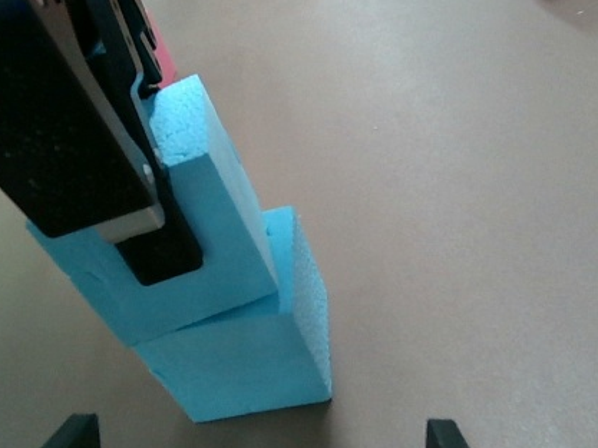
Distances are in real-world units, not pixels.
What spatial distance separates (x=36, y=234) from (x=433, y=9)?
15.74 inches

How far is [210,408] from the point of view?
232 millimetres

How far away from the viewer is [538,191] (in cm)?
28.2

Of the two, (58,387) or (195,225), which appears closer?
(195,225)

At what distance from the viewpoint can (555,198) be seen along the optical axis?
0.28 m

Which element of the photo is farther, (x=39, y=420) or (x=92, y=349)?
(x=92, y=349)

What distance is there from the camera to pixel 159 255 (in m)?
0.17

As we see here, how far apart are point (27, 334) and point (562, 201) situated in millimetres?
295

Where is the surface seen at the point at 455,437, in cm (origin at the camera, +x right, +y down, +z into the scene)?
(3.8, 5.2, 13.3)

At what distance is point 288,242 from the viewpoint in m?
0.22

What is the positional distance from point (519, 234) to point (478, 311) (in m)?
0.05

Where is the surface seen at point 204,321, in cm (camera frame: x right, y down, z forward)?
(-3.4, 3.5, 20.0)

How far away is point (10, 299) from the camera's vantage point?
1.111ft

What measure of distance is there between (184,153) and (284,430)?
0.13 meters

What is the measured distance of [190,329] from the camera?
0.20 meters

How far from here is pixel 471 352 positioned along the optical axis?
0.23 m

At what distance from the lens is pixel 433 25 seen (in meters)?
0.44

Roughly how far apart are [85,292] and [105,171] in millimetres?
62

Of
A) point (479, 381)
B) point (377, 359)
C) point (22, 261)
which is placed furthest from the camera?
point (22, 261)

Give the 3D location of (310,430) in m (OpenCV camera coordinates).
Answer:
(0.005, 0.083, 0.223)

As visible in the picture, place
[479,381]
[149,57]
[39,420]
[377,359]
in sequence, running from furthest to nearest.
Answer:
[39,420], [377,359], [479,381], [149,57]

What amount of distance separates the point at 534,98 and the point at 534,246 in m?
0.12

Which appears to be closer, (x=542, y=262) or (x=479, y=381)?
(x=479, y=381)
